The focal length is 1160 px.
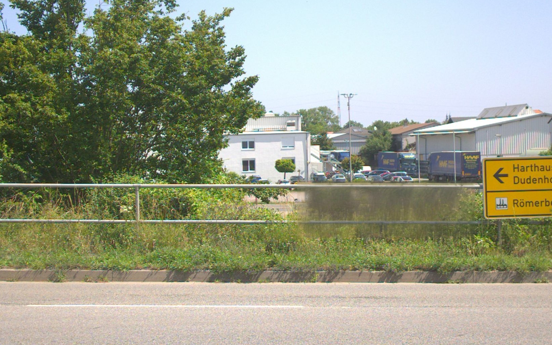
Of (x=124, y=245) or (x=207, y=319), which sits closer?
(x=207, y=319)

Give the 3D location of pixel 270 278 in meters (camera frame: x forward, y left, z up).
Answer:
(16.02, 0.07, -1.46)

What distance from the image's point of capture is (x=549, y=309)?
1260cm

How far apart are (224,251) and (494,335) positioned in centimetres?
663

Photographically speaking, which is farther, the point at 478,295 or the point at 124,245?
the point at 124,245

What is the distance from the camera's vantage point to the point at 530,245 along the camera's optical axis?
16.6 meters

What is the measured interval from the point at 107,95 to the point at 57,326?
35.9 feet

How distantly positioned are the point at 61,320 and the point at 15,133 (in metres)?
9.88

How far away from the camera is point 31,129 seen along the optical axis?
2244 cm

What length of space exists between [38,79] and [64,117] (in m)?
0.94

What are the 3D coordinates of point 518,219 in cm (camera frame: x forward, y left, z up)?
(1902, -398, -77)

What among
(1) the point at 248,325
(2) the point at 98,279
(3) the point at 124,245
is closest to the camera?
(1) the point at 248,325

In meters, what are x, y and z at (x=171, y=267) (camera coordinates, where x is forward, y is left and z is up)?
(16.17, 1.45, -1.32)

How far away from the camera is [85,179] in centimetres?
2270

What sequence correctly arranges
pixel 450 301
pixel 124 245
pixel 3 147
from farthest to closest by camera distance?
pixel 3 147 → pixel 124 245 → pixel 450 301

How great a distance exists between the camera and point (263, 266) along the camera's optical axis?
632 inches

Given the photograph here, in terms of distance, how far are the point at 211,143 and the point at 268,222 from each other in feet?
15.4

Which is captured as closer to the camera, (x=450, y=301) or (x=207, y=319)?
(x=207, y=319)

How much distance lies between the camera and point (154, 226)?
19063 millimetres

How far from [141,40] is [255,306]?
9285 mm

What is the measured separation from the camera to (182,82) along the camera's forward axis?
2483 cm

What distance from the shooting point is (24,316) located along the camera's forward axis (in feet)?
38.2

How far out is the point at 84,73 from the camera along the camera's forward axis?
22.2 m
